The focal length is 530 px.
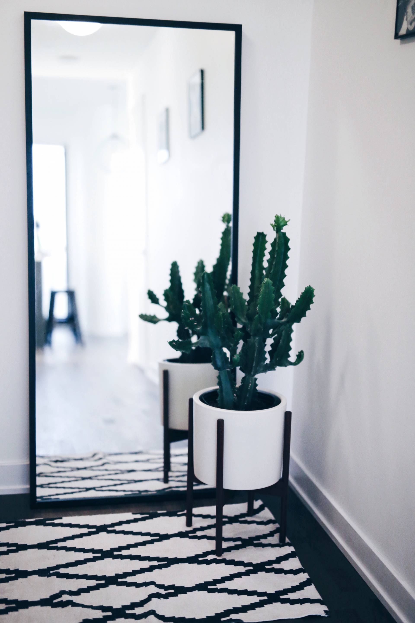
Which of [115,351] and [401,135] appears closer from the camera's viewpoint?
[401,135]

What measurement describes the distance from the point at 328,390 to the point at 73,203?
1.20 meters

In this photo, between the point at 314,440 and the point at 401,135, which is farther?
the point at 314,440

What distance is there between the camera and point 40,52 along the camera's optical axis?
1.88 metres

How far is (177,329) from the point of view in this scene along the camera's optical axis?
2088 mm

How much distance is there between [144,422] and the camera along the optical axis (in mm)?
2363

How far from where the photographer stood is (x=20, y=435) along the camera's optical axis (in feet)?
6.78

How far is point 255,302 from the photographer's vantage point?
1.73 metres

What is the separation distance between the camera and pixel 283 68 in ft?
6.61

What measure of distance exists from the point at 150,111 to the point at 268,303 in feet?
3.34

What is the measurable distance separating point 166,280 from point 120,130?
2.05 ft

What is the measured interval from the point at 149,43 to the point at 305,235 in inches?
36.0

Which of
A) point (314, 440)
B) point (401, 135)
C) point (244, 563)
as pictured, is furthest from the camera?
point (314, 440)

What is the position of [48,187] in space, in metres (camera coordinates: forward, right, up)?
(1.99, -0.59, 0.46)

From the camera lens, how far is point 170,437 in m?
2.16

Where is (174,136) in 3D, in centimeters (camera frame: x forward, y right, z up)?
(213, -13, 70)

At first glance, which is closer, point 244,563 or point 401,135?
point 401,135

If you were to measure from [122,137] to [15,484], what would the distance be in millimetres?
1428

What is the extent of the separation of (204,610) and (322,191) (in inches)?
54.9

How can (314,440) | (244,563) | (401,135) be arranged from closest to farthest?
(401,135)
(244,563)
(314,440)

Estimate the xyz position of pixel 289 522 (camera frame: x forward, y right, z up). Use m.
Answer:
(1.93, 0.30, -0.76)

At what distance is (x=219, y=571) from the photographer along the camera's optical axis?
1610 millimetres

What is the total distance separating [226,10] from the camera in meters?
1.94
